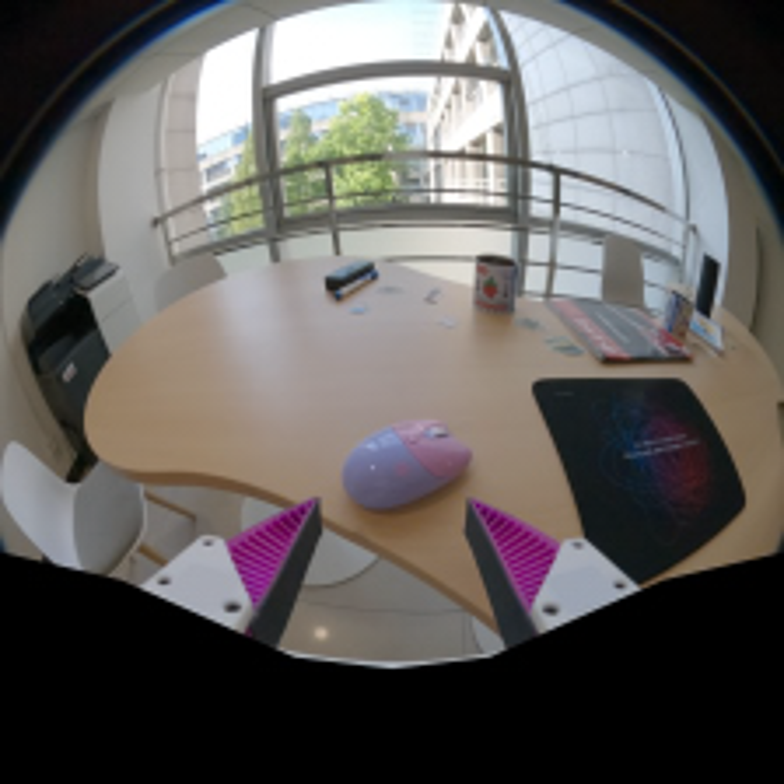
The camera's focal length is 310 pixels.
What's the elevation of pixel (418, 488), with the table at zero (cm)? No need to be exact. roughly 2 centimeters
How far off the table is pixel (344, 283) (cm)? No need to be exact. roughly 2 centimeters
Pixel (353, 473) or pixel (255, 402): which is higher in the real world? pixel (353, 473)
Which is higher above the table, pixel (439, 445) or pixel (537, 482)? pixel (439, 445)
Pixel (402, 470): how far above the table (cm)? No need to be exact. roughly 3 centimeters
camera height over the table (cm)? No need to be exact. roughly 21 centimeters
